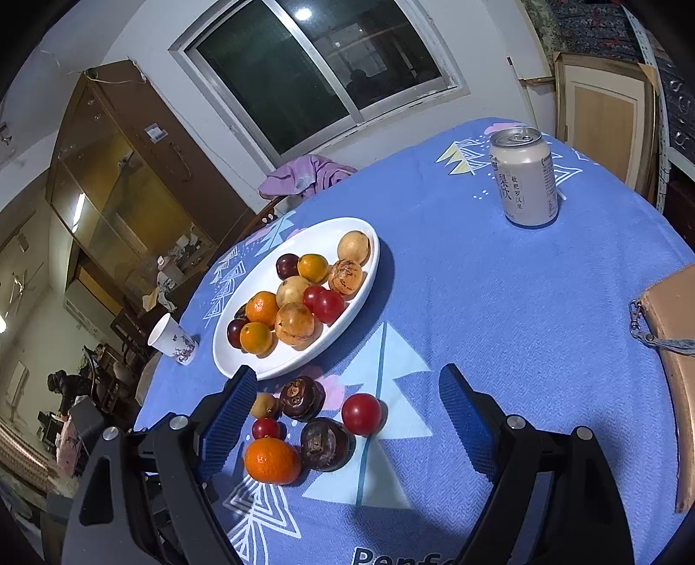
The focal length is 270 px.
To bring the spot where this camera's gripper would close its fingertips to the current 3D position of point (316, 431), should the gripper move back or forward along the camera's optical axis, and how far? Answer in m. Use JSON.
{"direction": "forward", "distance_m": 0.052}

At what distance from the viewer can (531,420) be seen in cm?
12.5

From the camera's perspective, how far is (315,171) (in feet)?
3.369

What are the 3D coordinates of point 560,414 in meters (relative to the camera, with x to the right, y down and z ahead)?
(0.130, 0.073, 0.115)

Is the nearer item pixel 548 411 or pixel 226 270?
pixel 548 411

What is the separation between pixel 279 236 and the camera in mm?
547

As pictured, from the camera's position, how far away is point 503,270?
8.29 inches

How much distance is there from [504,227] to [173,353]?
0.532m

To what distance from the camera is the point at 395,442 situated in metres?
0.167

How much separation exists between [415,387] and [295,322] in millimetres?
127

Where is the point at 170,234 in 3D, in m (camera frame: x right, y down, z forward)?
(-1.132, -0.391, 1.388)

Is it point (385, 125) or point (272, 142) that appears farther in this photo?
point (272, 142)

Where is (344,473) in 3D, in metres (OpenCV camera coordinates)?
(-0.003, 0.130, 0.166)

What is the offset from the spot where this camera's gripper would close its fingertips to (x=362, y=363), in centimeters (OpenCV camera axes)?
(1.0, 2.3, 10.1)

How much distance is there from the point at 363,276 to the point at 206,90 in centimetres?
154.2

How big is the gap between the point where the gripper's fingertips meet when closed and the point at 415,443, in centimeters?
8.3

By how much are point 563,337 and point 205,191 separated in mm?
1505

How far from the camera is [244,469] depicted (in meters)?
0.211

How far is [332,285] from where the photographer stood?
0.274 meters

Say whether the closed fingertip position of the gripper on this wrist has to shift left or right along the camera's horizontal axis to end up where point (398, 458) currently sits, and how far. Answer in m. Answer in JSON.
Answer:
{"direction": "right", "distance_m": 0.033}

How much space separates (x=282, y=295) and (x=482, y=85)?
1.352 metres

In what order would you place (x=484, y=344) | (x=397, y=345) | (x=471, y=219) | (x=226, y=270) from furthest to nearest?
1. (x=226, y=270)
2. (x=471, y=219)
3. (x=397, y=345)
4. (x=484, y=344)

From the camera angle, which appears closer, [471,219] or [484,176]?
[471,219]

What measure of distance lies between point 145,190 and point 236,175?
0.549 metres

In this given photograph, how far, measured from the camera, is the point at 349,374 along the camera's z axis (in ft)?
0.752

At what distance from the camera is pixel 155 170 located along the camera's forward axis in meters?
0.894

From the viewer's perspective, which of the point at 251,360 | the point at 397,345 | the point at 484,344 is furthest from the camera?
the point at 251,360
